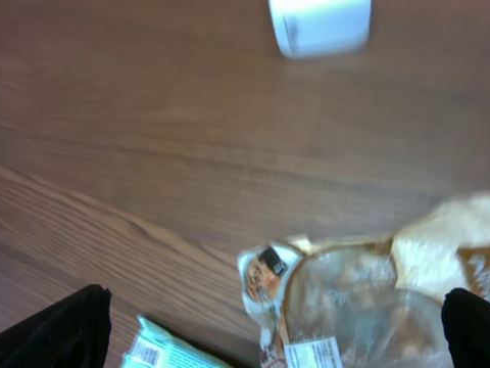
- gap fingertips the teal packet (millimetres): 219
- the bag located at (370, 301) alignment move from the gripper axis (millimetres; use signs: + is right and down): 62, 110
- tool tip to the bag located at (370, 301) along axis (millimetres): 114
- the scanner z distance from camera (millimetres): 305
